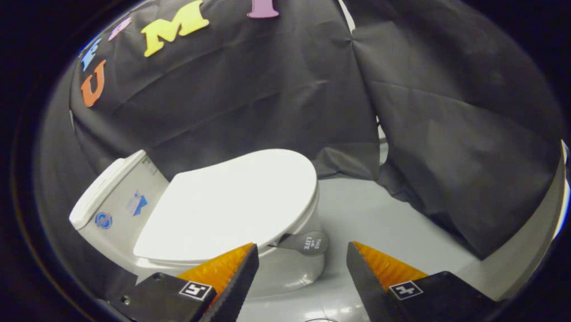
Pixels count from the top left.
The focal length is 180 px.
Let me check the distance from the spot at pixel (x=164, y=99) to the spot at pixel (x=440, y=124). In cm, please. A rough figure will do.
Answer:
126 centimetres
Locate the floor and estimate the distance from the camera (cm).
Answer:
(x=384, y=219), 58 centimetres
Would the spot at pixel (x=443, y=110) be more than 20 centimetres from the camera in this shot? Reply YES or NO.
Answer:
YES
